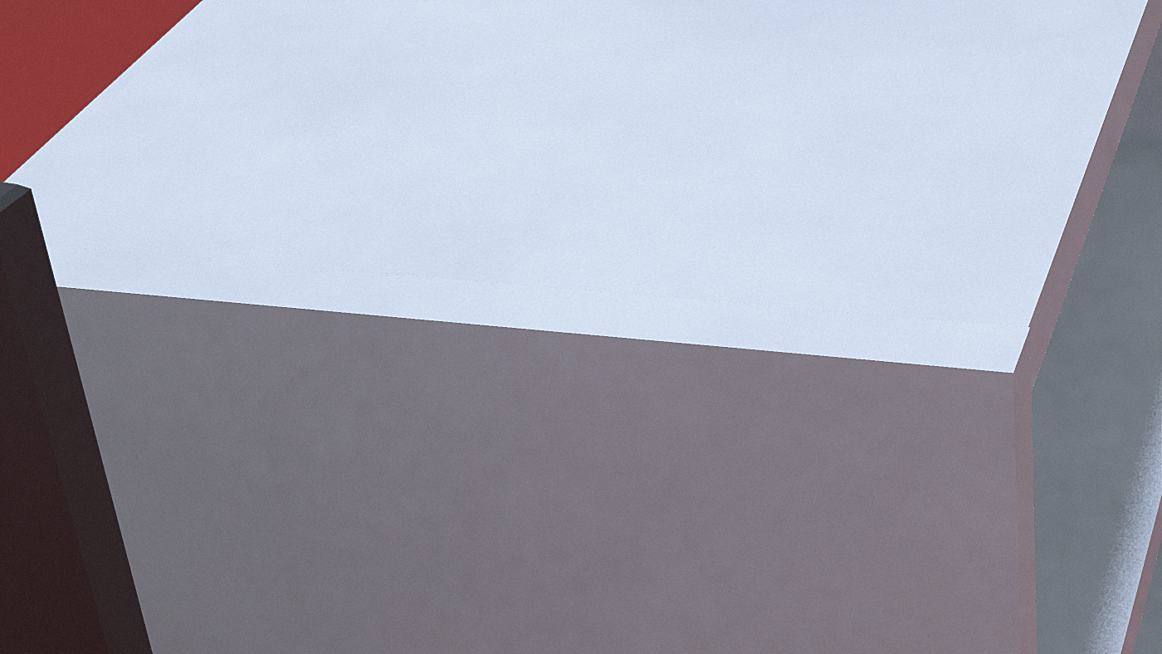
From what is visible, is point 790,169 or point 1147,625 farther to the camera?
point 1147,625

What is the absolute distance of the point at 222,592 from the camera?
0.528m

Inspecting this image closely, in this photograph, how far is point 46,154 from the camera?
55.1cm

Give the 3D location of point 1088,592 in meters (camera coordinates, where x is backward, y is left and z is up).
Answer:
(-0.629, -0.130, -0.068)

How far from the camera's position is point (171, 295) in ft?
1.600

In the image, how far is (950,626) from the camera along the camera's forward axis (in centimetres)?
46.4

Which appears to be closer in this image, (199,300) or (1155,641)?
(199,300)

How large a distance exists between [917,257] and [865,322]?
0.084 feet

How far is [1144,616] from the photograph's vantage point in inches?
34.09

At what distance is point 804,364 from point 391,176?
0.119 m

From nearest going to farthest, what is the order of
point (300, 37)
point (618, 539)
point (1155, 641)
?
point (618, 539) → point (300, 37) → point (1155, 641)

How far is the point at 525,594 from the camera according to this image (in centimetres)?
49.8

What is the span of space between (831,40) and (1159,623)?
0.380 meters

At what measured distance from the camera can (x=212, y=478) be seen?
20.10 inches

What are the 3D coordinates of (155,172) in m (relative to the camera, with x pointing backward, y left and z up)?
(-0.537, 0.093, 0.034)

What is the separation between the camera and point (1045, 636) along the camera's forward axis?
61.5cm

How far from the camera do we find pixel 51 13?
1.494 m

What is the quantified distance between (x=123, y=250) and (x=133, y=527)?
0.203 feet

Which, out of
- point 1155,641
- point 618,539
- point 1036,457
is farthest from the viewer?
point 1155,641

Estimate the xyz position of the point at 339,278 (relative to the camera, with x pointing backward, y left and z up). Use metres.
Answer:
(-0.486, 0.048, 0.010)

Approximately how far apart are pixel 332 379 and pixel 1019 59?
0.554ft

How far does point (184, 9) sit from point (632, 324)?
1.064m
